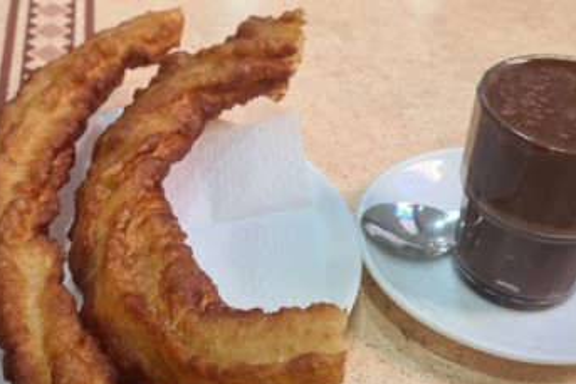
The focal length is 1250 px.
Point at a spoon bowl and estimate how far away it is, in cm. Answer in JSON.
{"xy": [410, 228], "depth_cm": 54.8}
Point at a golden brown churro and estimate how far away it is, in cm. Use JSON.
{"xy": [37, 259], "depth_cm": 47.5}
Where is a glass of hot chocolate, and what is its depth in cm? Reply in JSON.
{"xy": [549, 173], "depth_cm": 48.1}
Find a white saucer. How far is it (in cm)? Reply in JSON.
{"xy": [529, 336], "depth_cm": 50.5}
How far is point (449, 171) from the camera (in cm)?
59.1
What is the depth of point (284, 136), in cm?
55.8
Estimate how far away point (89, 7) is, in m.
0.719
